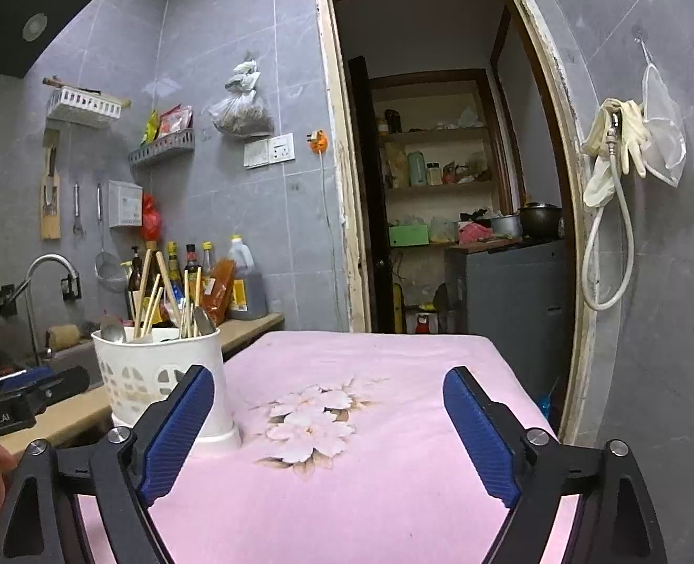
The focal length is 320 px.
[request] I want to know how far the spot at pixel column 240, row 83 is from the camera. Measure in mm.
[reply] around 822 mm
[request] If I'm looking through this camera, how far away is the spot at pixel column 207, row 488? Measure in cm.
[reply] around 22.0 cm
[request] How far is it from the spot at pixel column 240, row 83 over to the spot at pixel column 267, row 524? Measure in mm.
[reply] around 1054 mm
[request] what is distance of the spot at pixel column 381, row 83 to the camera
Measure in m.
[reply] around 1.961 m
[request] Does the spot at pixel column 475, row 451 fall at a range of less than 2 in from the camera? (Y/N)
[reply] N
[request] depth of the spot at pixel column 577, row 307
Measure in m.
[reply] around 0.804 m
